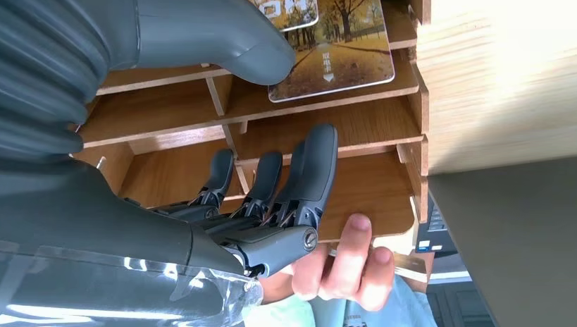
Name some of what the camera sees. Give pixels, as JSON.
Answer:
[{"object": "room key card", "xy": [342, 53]}]

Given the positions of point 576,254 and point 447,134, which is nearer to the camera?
point 576,254

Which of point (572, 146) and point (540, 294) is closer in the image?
point (540, 294)

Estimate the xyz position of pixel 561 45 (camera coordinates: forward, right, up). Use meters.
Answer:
(0.231, 0.207, 0.089)

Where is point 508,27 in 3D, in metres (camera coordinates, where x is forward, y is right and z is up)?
(0.221, 0.160, 0.099)

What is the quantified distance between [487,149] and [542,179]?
0.057 metres

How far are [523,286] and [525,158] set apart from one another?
0.567 ft

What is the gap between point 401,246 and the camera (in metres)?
0.549

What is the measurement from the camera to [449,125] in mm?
297

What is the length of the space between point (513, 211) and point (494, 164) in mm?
77

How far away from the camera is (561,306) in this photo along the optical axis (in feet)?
0.655

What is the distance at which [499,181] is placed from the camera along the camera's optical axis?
1.053 ft

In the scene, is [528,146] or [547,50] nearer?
[547,50]

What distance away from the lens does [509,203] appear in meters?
0.290

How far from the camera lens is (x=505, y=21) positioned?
0.715 ft

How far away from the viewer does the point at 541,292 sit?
211 mm

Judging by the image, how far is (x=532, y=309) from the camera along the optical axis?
0.665ft

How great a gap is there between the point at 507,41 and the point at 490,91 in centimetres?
4.7
